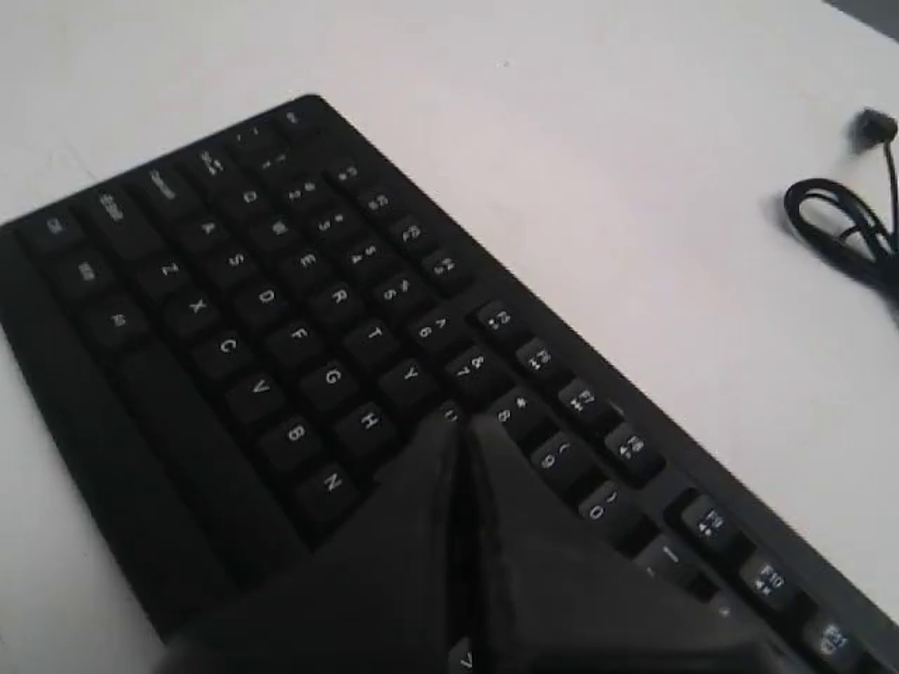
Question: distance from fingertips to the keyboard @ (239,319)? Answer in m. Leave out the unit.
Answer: 0.127

